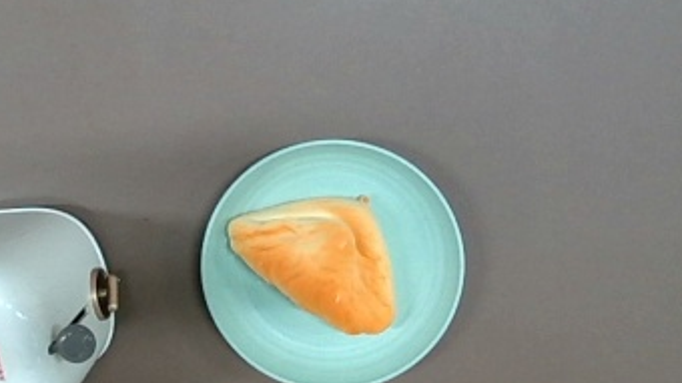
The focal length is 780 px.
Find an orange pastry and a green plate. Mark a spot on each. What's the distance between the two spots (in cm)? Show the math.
Orange pastry: at (321, 251), depth ≈ 56.2 cm
Green plate: at (285, 341), depth ≈ 61.5 cm
Gap in the image plane ≈ 8.0 cm
Depth gap = 61.5 - 56.2 = 5.3 cm
Distance = sqrt(gap in the image plane^2 + depth gap^2) = sqrt(8.0^2 + 5.3^2) = 9.6 cm
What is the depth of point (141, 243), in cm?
61.2
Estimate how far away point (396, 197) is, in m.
0.590
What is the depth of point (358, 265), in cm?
57.3
